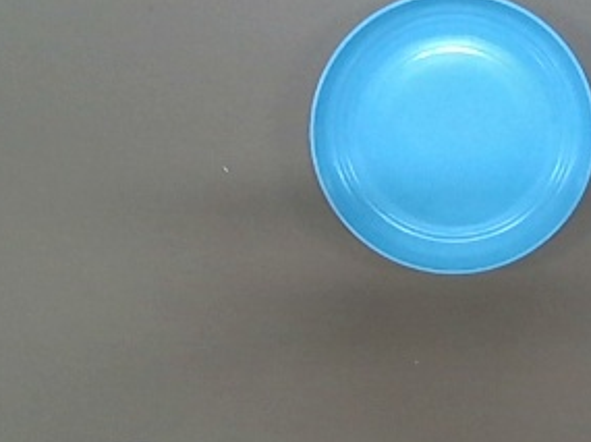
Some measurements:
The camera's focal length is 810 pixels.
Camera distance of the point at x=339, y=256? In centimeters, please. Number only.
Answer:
60.1
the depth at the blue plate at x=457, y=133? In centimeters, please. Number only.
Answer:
55.5
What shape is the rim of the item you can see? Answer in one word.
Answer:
Round
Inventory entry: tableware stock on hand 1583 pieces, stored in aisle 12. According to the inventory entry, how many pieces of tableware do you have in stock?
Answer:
The entry lists 1583 pieces of tableware in stock.
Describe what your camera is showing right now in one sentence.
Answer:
A shiny blue plate sits at the upper right of an otherwise mostly bare grey-brown surface.
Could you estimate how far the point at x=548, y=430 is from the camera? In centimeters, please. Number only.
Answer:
60.4
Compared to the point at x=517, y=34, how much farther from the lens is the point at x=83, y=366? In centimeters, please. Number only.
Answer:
13.4
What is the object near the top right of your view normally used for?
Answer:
Serving or holding food
